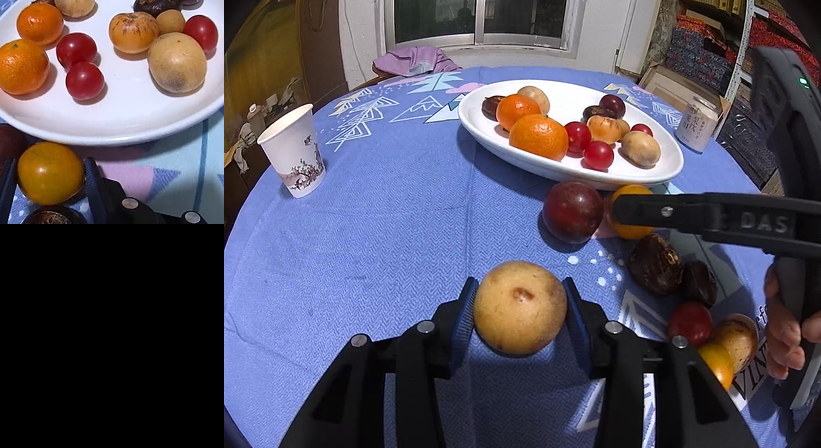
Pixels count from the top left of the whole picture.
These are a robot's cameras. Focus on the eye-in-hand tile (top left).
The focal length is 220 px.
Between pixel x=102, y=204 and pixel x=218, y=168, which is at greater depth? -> Pixel x=218, y=168
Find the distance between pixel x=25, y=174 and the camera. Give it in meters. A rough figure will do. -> 0.11 m
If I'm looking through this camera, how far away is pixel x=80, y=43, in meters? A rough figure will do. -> 0.16 m
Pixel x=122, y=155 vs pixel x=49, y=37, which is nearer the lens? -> Pixel x=122, y=155
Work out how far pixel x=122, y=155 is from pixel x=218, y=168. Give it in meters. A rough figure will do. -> 0.07 m
